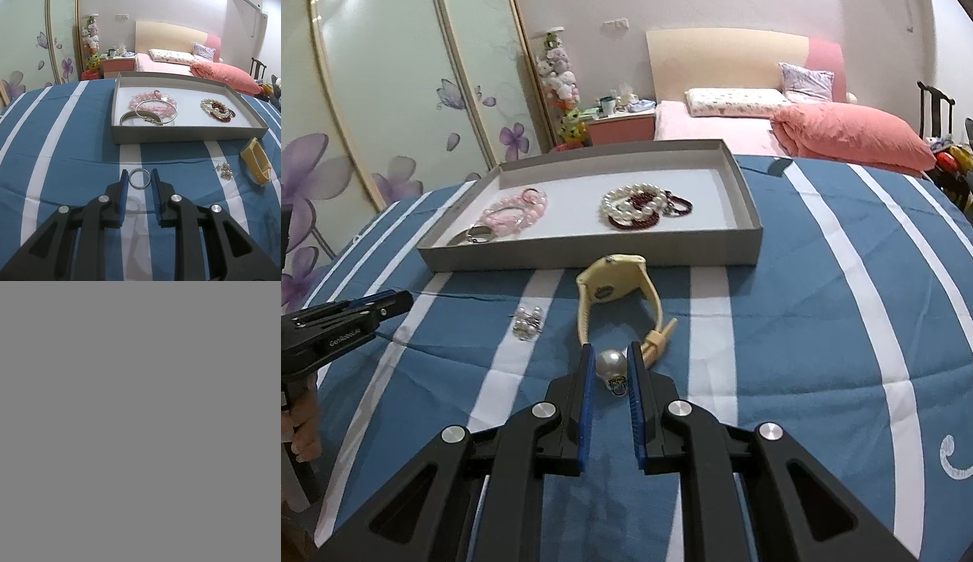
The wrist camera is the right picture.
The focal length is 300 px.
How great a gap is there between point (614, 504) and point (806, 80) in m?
2.296

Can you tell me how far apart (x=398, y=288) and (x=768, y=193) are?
17.06 inches

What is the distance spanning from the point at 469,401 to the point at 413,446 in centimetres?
5.9

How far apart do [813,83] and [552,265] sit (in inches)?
86.82

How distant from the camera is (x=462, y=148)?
1234 millimetres

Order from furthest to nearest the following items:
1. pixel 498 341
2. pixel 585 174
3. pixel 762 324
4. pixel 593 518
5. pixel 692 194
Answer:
pixel 585 174 > pixel 692 194 > pixel 498 341 > pixel 762 324 > pixel 593 518

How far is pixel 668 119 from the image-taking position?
152.7cm

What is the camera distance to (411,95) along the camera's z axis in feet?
2.757

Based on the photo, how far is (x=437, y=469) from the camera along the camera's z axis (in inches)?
1.88

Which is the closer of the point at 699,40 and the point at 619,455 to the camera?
the point at 619,455

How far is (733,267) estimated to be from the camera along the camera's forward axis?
217 mm

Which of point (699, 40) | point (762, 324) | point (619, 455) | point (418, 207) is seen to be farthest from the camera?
point (699, 40)

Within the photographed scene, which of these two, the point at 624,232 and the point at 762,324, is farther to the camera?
the point at 624,232

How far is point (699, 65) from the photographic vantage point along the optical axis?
159.1 cm

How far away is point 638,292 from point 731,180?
0.176 meters

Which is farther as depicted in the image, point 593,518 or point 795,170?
point 795,170

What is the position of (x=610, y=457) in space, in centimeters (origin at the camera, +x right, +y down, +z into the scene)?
(-0.8, 9.1, 13.3)

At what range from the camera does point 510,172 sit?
39.9 cm

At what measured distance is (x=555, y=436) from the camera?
0.221ft

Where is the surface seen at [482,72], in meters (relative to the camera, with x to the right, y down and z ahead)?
(-0.815, -1.202, 1.242)

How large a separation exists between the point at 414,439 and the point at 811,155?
126.7 centimetres

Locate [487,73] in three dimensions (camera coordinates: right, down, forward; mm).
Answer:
(-805, -1227, 1289)

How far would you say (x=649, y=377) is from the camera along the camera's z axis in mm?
93
